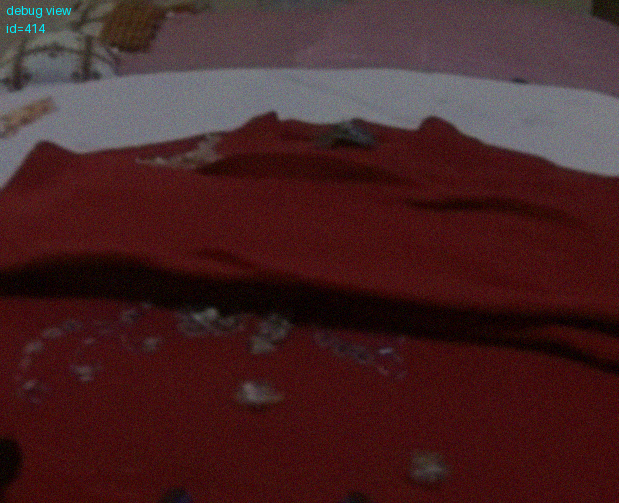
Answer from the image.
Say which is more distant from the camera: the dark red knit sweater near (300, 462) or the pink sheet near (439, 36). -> pink sheet
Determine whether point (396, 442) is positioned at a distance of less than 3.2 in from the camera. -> Nope.
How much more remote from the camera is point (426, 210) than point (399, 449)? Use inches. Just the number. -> 3.9
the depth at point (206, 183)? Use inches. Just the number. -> 12.6
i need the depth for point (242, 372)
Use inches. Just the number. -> 8.6
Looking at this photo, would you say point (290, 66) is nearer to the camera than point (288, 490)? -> Nope.
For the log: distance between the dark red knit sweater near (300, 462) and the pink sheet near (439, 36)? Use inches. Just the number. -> 57.3
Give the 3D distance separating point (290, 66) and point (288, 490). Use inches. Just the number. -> 54.3
